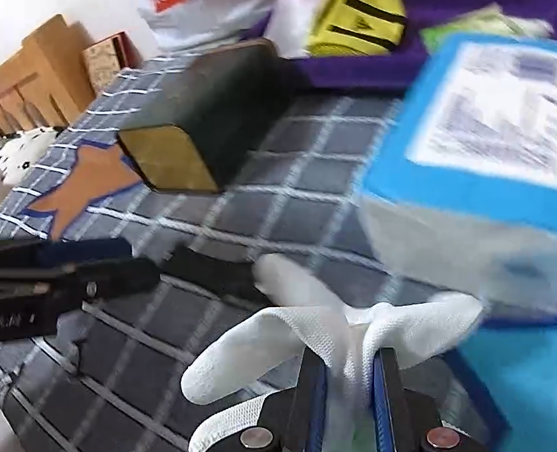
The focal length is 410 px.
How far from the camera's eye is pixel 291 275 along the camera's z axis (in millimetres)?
195

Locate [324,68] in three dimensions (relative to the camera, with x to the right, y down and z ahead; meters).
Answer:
(0.032, -0.124, 0.301)

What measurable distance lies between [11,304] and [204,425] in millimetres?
86

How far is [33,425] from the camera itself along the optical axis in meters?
0.194

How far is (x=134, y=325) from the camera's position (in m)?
0.224

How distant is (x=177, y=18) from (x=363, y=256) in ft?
1.555

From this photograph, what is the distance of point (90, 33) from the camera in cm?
88.4

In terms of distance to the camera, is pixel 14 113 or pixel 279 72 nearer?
pixel 279 72

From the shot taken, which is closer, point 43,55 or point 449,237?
point 449,237

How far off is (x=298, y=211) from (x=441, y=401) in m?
0.136

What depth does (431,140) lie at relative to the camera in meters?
0.158

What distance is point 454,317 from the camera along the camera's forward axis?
0.402ft

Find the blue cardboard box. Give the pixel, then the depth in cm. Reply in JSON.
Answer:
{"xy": [480, 164], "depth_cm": 14.0}

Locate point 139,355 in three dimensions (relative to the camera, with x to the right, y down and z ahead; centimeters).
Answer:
(-7.9, 6.9, 20.9)

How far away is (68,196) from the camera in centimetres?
37.5

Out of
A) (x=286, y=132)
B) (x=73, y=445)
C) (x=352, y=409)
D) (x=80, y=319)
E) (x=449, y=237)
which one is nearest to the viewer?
(x=352, y=409)

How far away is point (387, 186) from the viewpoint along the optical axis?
152mm

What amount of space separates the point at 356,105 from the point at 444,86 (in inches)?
4.73
